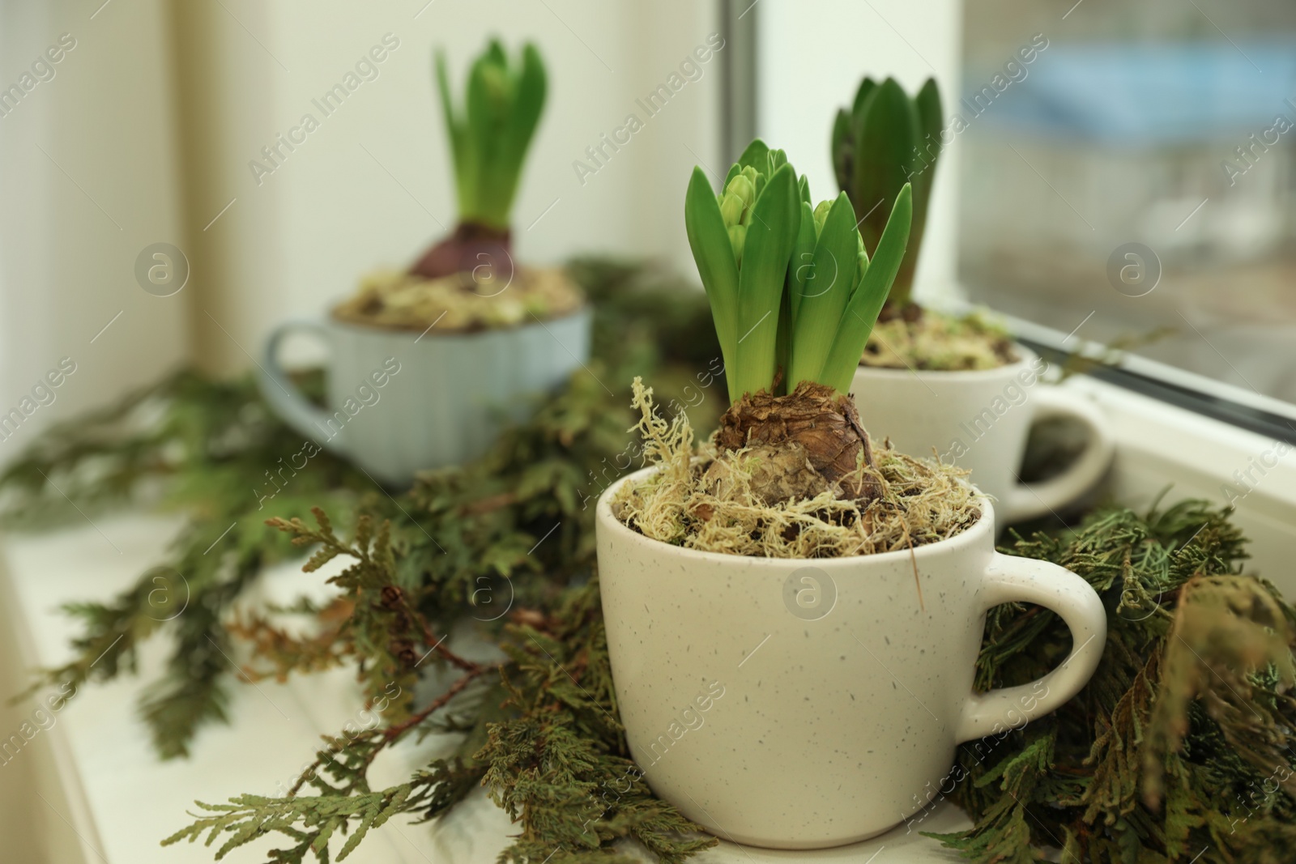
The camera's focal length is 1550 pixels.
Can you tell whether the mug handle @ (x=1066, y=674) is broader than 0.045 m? no
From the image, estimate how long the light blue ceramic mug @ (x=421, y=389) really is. about 0.127 m
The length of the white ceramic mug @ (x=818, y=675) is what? about 0.118 m
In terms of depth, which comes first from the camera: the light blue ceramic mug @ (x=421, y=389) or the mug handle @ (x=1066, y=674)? the mug handle
